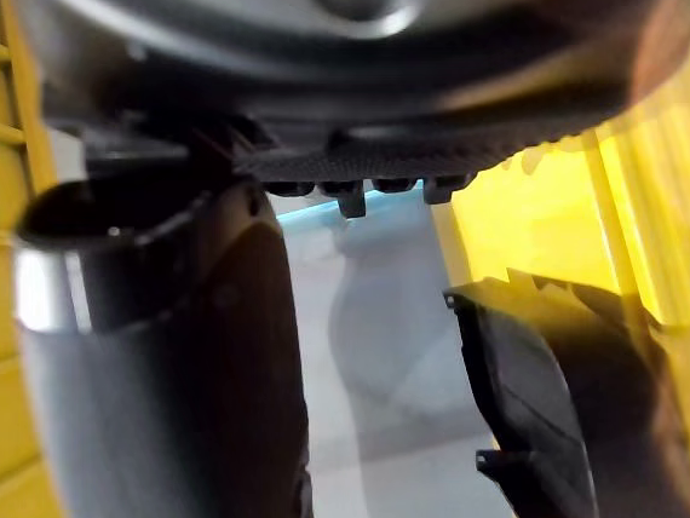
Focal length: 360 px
Q1. Camera-to-point at (x=555, y=373) range in cm? Don't use digits.
A1. Thirteen centimetres

Q2. How far off is the point at (x=161, y=163) from whoever took this picture in cm? Don't use digits.
A2. Six centimetres

Q3. how far apart the point at (x=545, y=124) and the point at (x=436, y=23)
In cm, please. Don't use digits.
A3. Three centimetres

Q4. From where this photo was taken, how far away is the point at (x=545, y=124) in cm? Don't use digits.
A4. Six centimetres

Q5. Estimate the distance that separates the point at (x=161, y=163) and the point at (x=555, y=373). In cm, please. Don't use digits.
A5. Fourteen centimetres

